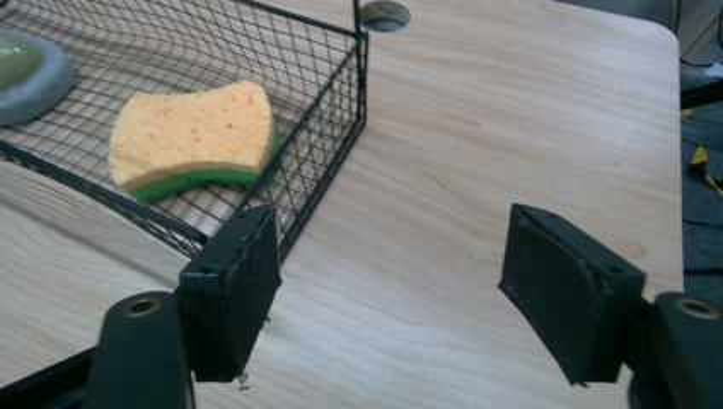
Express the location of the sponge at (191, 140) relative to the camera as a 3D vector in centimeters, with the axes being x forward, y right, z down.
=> (22.9, -10.5, -3.9)
